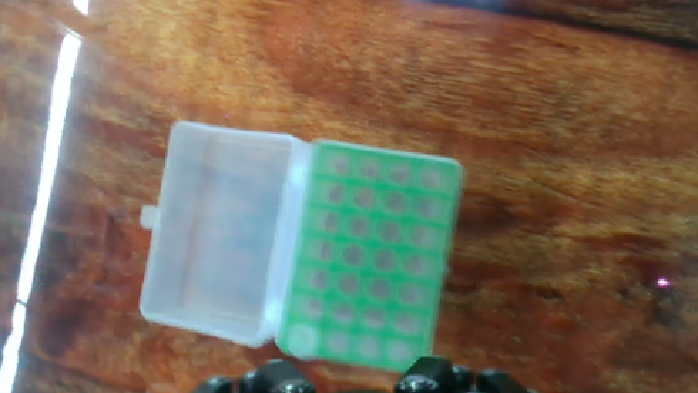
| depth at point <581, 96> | 0.495 m |
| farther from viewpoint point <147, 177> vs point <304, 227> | Point <147, 177> |
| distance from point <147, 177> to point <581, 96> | 0.341 m |
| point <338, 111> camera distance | 0.497 m |
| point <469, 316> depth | 0.496 m |
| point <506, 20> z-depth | 0.495 m |
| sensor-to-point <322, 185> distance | 0.363 m |
